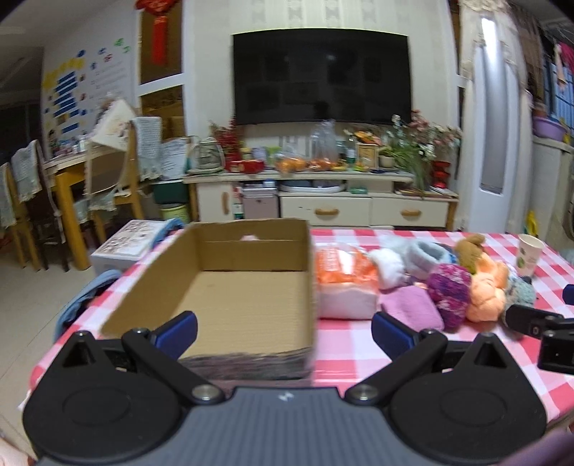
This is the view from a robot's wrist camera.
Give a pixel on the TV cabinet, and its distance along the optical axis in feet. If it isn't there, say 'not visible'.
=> <323, 201>, 4.7 ft
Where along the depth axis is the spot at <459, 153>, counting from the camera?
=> 4.5 ft
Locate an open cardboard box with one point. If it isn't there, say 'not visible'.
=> <248, 287>
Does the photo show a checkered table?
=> Yes
